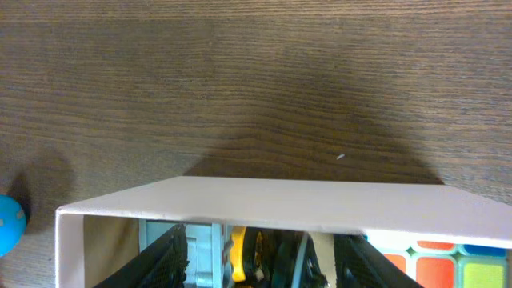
To reach the blue ball, the hand has to go left.
The forward distance from the fingertips along the tool axis to the blue ball is 9.5 centimeters.
